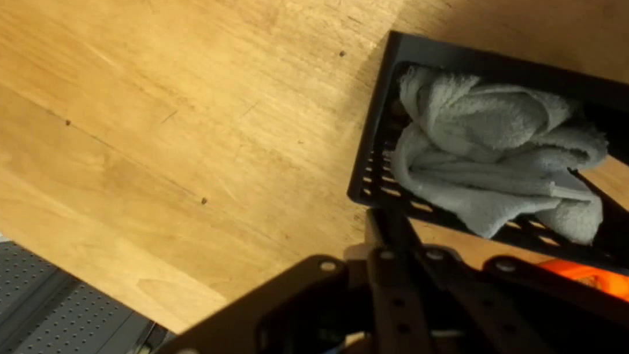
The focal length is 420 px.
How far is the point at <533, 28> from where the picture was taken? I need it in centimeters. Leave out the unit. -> 27.9
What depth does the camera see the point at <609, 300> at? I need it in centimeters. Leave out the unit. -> 10.6
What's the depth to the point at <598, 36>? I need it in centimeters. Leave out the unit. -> 27.5
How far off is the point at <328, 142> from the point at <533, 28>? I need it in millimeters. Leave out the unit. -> 158
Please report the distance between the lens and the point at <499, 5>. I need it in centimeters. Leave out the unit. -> 27.8
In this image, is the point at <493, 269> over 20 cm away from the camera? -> no
